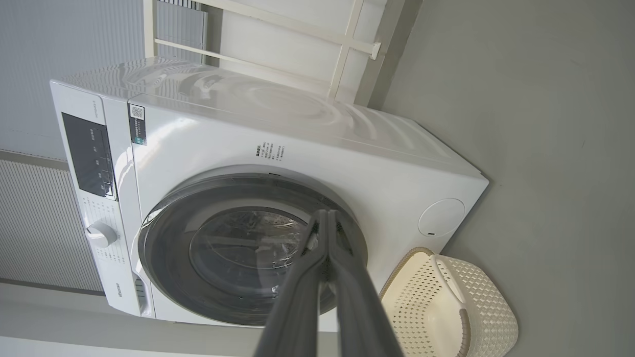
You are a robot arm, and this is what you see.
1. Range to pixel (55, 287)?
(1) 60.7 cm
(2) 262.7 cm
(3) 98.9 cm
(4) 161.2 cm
(4) 161.2 cm
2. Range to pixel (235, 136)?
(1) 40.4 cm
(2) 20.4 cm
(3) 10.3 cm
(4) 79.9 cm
(1) 40.4 cm
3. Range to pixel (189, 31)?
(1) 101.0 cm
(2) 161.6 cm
(1) 101.0 cm
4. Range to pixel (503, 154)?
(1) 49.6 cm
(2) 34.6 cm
(1) 49.6 cm
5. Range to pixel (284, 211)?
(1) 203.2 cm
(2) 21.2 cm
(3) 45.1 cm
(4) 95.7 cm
(3) 45.1 cm
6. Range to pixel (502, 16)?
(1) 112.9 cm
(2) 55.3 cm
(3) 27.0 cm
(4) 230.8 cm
(2) 55.3 cm
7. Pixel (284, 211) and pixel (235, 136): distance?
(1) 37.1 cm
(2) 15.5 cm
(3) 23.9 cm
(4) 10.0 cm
(2) 15.5 cm
